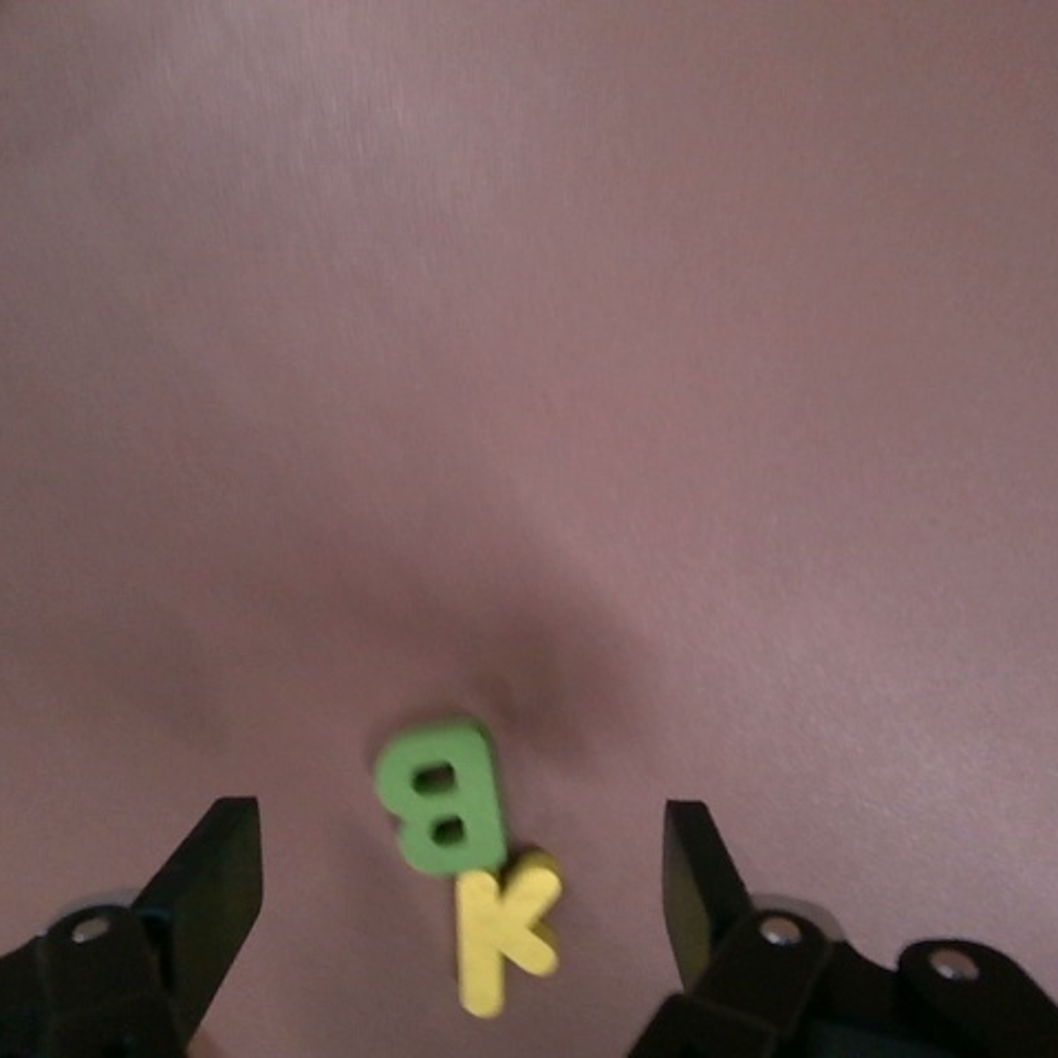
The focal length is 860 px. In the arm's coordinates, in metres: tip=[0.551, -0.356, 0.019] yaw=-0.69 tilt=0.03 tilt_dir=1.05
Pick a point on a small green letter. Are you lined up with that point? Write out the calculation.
Small green letter: pixel (435, 776)
Going straight down, the gripper lands at: (466, 826)
Gap right in the picture ≈ -0.007 m
Gap up in the picture ≈ 0.008 m
Picture right, in the arm's axes = (cos(yaw), sin(yaw)) = (cos(-0.69), sin(-0.69)) = (0.771, -0.637)
Picture up, in the arm's axes = (-sin(yaw), cos(yaw)) = (0.637, 0.771)
Move = gap right × picture right + gap up × picture up = -0.007 × (0.771, -0.637) + 0.008 × (0.637, 0.771) = (0.000, 0.011) m
New position = tip + move = (0.551, -0.356) + (0.000, 0.011) = (0.551, -0.345) m
Distance to move = √(0.000² + 0.011²) = 0.011 m
Lined up (within 0.02 m)? 0.011 < 0.02, so yes
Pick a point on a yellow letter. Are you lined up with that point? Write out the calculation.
Yellow letter: pixel (499, 915)
Going straight down, the gripper lands at: (466, 826)
Gap right in the picture ≈ 0.007 m
Gap up in the picture ≈ -0.021 m
Picture right, in the arm's axes = (cos(yaw), sin(yaw)) = (cos(-0.69), sin(-0.69)) = (0.771, -0.637)
Picture up, in the arm's axes = (-sin(yaw), cos(yaw)) = (0.637, 0.771)
Move = gap right × picture right + gap up × picture up = 0.007 × (0.771, -0.637) + (-0.021) × (0.637, 0.771) = (-0.008, -0.021) m
New position = tip + move = (0.551, -0.356) + (-0.008, -0.021) = (0.543, -0.377) m
Distance to move = √((-0.008)² + (-0.021)²) = 0.022 m
Lined up (within 0.02 m)? 0.022 ≥ 0.02, so no
